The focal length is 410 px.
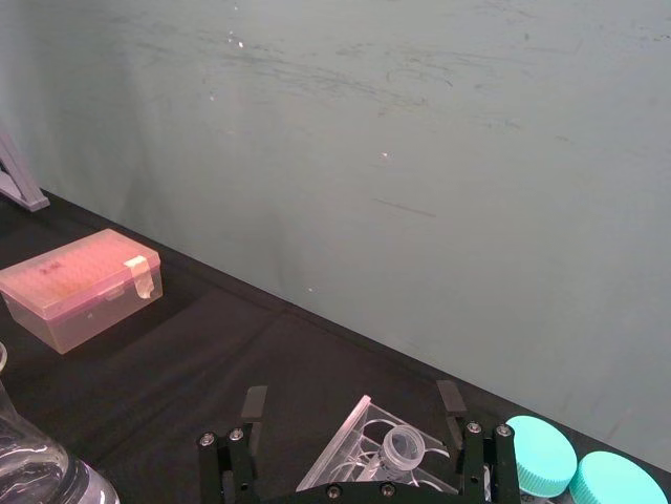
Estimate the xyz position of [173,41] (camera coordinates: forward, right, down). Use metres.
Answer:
(0.824, -0.323, -0.425)

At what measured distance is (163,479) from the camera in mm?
283

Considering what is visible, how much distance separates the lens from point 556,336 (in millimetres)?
708

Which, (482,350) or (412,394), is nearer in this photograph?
(412,394)

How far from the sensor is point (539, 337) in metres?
0.725

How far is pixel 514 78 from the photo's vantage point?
1.855 feet

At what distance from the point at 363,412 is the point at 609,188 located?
1.680 ft

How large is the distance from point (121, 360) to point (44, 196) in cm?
34.4

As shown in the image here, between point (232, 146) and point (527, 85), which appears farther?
point (232, 146)

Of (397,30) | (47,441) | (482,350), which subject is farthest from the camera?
(482,350)

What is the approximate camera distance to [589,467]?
18.3 centimetres

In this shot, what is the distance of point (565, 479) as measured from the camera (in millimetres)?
178

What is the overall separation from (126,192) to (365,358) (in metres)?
0.996

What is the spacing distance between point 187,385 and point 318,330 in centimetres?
13.4

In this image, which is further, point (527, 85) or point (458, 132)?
point (458, 132)

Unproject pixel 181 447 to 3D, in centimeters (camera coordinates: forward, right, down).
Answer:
(30.3, -11.2, 14.4)

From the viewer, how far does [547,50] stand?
0.533 m

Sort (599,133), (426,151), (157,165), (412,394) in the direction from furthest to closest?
(157,165)
(426,151)
(599,133)
(412,394)

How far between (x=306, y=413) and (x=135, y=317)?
0.665ft

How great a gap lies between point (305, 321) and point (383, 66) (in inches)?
17.25

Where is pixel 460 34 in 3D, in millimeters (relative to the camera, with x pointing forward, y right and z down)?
(574, 178, -306)

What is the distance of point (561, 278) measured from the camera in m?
0.657

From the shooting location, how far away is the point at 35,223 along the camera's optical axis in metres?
0.539
